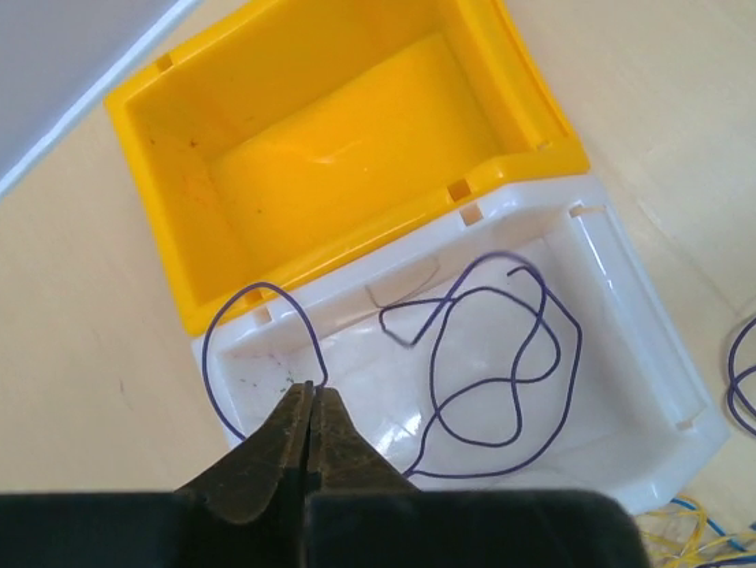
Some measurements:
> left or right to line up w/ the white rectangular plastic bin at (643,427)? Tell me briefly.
Right, no doubt.
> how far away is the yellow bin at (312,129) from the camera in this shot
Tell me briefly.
29.3 cm, roughly.
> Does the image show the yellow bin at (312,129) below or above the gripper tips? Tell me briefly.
The yellow bin at (312,129) appears above the gripper tips in the image.
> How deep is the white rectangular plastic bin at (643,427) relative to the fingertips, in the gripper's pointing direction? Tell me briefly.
Roughly 2.3 cm ahead of the tips.
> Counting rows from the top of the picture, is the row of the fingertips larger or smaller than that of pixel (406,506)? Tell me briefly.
The row number is smaller for the fingertips.
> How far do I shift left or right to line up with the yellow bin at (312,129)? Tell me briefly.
Best guess: 0.6 cm to the left.
